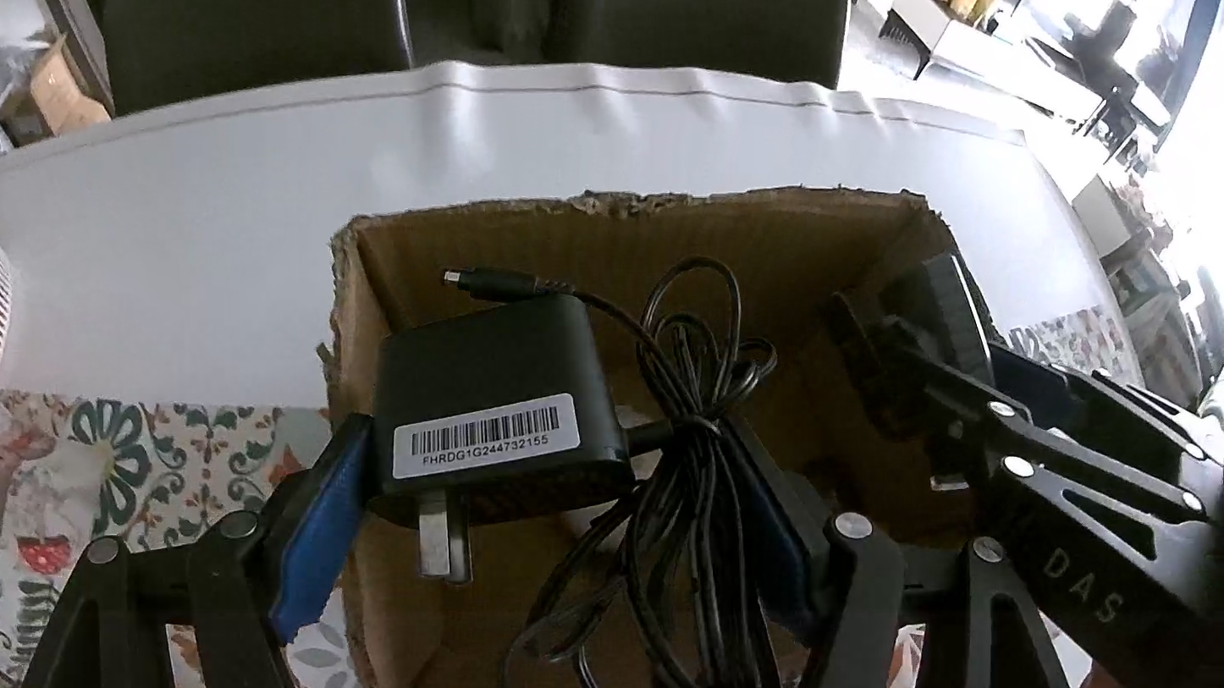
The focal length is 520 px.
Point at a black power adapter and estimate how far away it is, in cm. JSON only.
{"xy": [496, 415], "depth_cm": 9.8}
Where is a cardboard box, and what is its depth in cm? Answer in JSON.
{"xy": [806, 404], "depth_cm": 27.6}
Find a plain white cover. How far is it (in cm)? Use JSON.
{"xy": [167, 243], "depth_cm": 31.8}
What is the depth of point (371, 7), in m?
0.408
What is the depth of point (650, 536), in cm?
8.8
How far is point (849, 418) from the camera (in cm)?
24.4
